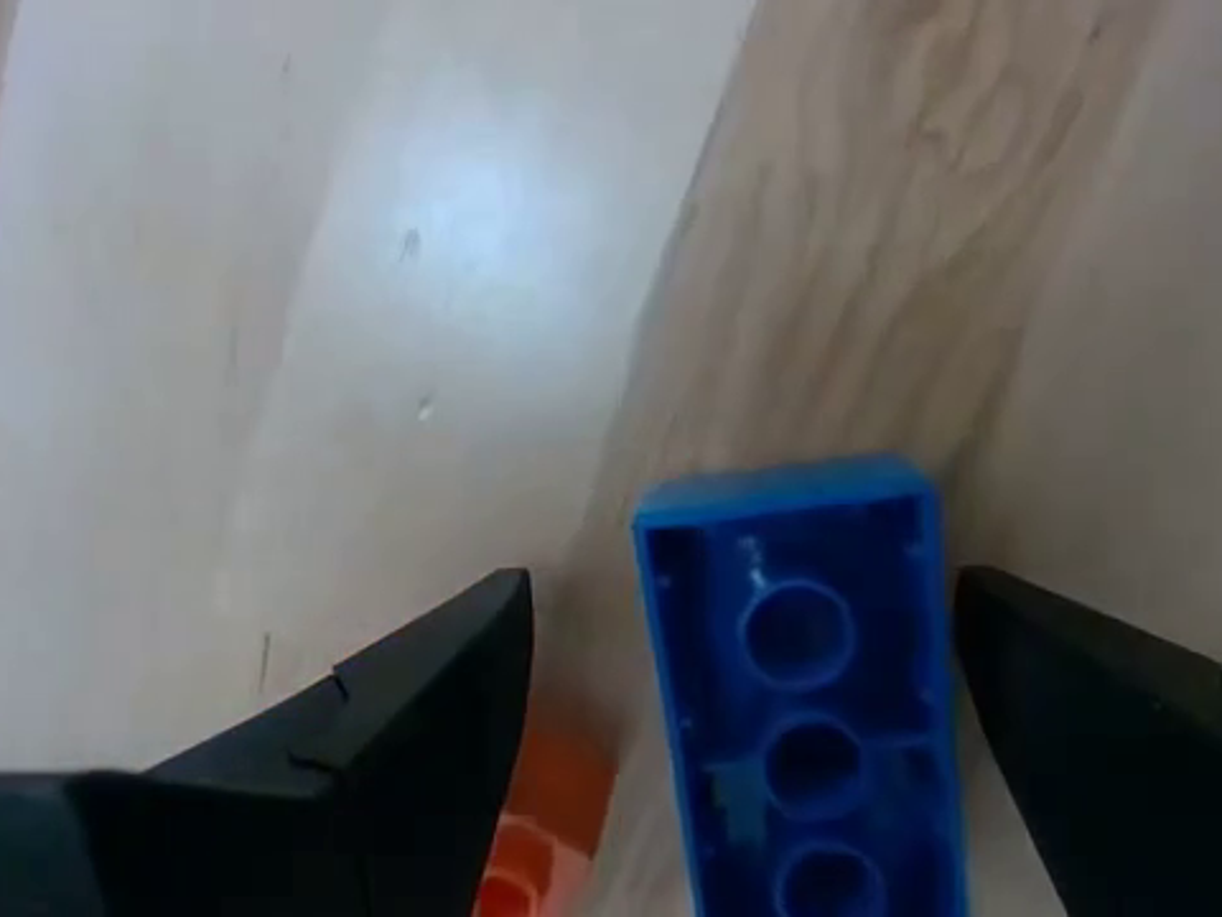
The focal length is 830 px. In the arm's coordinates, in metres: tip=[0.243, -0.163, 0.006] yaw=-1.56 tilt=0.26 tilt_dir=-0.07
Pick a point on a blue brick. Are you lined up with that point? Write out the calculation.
Blue brick: at (800, 739)
Going straight down, the gripper lands at: (742, 609)
Error right in the picture ≈ 0.005 m
Error up in the picture ≈ -0.011 m
Picture right, in the arm's axes = (cos(yaw), sin(yaw)) = (cos(-1.56), sin(-1.56)) = (0.011, -1.000)
Picture up, in the arm's axes = (-sin(yaw), cos(yaw)) = (1.000, 0.011)
Move = error right · picture right + error up · picture up = 0.005 · (0.011, -1.000) + (-0.011) · (1.000, 0.011) = (-0.011, -0.005) m
Target = tip + move = (0.243, -0.163) + (-0.011, -0.005) = (0.232, -0.168) m
Length of the move = √((-0.011)² + (-0.005)²) = 0.012 m
Lined up (within 0.02 m)? 0.012 < 0.02, so yes
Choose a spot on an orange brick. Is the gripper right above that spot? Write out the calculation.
Orange brick: at (538, 854)
Going straight down, the gripper lands at: (742, 609)
Error right in the picture ≈ -0.027 m
Error up in the picture ≈ -0.030 m
Picture right, in the arm's axes = (cos(yaw), sin(yaw)) = (cos(-1.56), sin(-1.56)) = (0.011, -1.000)
Picture up, in the arm's axes = (-sin(yaw), cos(yaw)) = (1.000, 0.011)
Move = error right · picture right + error up · picture up = -0.027 · (0.011, -1.000) + (-0.030) · (1.000, 0.011) = (-0.030, 0.027) m
Target = tip + move = (0.243, -0.163) + (-0.030, 0.027) = (0.213, -0.136) m
Length of the move = √((-0.030)² + 0.027²) = 0.040 m
Lined up (within 0.02 m)? 0.040 ≥ 0.02, so no
